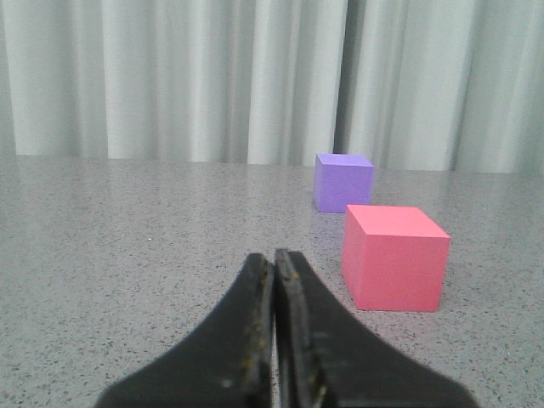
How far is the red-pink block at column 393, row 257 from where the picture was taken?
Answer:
It's 297 millimeters away.
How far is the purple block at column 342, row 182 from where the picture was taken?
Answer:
It's 495 millimeters away.
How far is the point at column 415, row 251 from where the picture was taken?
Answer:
It's 295 millimeters away.
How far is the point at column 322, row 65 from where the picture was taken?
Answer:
It's 687 millimeters away.
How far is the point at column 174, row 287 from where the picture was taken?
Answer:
It's 322 millimeters away.
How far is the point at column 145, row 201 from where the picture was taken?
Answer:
It's 504 millimeters away.
